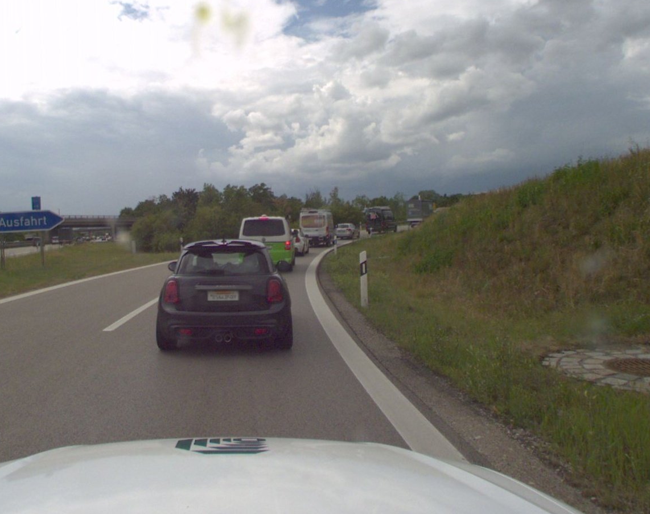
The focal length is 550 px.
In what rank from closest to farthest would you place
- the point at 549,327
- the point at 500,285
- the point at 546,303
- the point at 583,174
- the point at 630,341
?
the point at 630,341, the point at 549,327, the point at 546,303, the point at 500,285, the point at 583,174

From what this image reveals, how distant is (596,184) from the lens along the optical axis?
15.3 m

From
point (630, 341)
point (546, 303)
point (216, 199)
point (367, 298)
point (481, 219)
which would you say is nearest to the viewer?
point (630, 341)

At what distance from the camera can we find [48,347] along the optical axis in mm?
6846

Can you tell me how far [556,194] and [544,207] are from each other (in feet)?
2.88

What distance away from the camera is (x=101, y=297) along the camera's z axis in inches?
479

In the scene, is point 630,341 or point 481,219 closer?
point 630,341

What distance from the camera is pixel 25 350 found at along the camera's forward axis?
6.65 metres

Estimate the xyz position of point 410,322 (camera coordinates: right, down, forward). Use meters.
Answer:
(1.19, 0.99, 9.12)

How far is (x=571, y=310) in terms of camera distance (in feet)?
32.3

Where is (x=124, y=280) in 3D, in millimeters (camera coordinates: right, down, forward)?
(-6313, 735, 16357)

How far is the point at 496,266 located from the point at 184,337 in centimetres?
1006

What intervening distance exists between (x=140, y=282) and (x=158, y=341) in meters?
9.50

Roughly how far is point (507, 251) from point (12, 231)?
69.3 ft

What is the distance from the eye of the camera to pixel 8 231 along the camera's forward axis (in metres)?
23.8

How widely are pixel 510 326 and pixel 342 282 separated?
19.5 ft

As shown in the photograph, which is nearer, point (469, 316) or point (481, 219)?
point (469, 316)

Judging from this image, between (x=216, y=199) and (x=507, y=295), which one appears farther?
(x=216, y=199)

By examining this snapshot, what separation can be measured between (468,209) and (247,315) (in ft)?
63.1

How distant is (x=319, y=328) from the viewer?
8.62 m

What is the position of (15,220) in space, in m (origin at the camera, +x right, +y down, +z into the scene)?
(-14.80, -1.65, 23.87)

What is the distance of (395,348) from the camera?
7685mm

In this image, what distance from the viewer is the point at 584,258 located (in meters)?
11.9
